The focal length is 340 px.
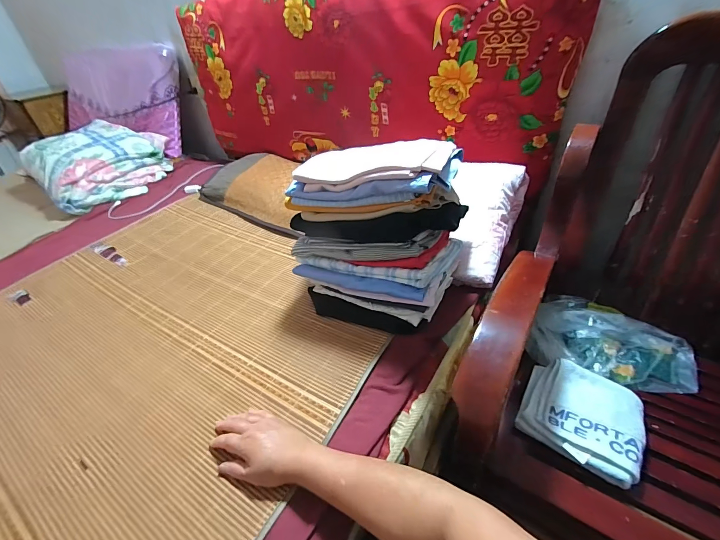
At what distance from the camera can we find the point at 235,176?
3.830ft

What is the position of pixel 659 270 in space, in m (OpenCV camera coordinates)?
(0.661, 0.001, 0.753)

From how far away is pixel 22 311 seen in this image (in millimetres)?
801

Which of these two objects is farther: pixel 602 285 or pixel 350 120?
pixel 350 120

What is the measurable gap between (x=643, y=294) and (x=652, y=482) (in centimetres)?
42.8

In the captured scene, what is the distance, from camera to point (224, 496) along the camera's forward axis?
1.512ft

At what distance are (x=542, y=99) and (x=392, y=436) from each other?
2.531 ft

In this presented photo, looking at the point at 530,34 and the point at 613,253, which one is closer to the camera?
the point at 530,34

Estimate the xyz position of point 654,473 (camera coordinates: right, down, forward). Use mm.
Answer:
(469, 326, 539)

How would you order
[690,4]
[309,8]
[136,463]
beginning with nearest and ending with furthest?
1. [136,463]
2. [690,4]
3. [309,8]

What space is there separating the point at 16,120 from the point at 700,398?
298.0cm

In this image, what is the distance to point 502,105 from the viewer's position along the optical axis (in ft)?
2.609

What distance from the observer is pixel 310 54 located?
97.4 cm

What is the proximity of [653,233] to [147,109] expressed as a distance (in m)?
1.824

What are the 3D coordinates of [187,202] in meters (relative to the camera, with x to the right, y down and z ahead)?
(-0.617, -0.238, 1.193)

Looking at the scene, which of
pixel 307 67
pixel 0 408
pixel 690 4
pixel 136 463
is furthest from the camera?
pixel 307 67

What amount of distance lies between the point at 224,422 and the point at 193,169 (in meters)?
1.259

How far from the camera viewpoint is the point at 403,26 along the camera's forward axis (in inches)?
31.31

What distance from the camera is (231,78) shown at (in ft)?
3.830

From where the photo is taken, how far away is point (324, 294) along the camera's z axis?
2.366 feet

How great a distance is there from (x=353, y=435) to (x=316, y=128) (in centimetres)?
95.4

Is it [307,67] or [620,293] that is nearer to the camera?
[620,293]

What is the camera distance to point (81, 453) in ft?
1.721
